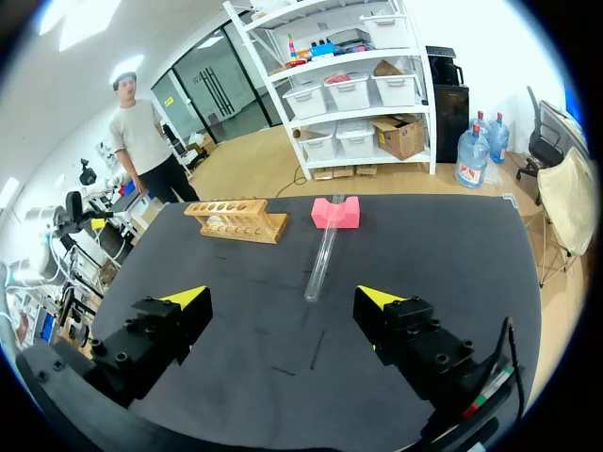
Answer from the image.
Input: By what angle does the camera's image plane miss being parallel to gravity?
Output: ~44 deg
